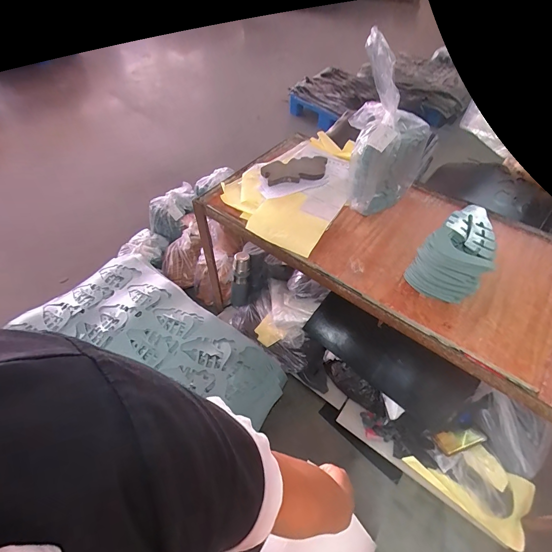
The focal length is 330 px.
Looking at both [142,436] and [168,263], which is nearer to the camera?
[142,436]

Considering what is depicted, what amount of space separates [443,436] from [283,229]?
0.830m

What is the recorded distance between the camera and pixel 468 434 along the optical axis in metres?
1.040

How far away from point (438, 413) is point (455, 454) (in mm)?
117

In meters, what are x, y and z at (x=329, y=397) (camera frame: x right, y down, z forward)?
(0.191, 0.433, 1.158)

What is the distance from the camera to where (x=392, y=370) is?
1088 millimetres

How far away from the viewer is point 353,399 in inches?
44.52

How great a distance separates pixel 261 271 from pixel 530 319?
33.47 inches

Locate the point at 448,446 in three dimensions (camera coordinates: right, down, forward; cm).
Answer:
(54.0, 53.4, 102.0)

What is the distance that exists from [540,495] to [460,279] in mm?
915

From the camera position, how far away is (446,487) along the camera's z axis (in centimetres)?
96.6

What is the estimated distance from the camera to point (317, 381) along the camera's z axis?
3.871 feet

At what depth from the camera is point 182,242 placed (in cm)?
158.9

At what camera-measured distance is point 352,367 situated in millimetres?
1139

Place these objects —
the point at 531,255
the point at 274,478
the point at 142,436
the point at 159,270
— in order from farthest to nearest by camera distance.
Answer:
1. the point at 159,270
2. the point at 531,255
3. the point at 274,478
4. the point at 142,436

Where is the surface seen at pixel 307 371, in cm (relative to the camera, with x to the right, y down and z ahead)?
(11.6, 35.0, 118.9)

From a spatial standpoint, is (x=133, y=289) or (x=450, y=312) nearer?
(x=450, y=312)

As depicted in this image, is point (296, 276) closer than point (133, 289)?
Yes

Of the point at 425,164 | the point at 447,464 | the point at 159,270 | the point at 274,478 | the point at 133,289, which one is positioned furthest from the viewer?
the point at 425,164

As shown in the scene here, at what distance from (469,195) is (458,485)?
52.29 inches

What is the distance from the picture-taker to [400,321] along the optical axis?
2.323ft

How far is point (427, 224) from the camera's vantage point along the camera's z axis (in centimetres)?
91.4

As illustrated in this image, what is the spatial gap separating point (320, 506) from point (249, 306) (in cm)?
98.1
